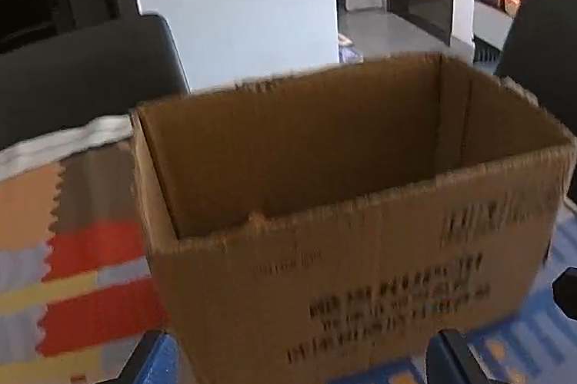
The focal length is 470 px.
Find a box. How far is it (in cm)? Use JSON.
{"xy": [326, 219], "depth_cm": 20.0}
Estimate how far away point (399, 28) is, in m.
3.145
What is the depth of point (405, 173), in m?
0.392
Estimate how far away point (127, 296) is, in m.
0.374
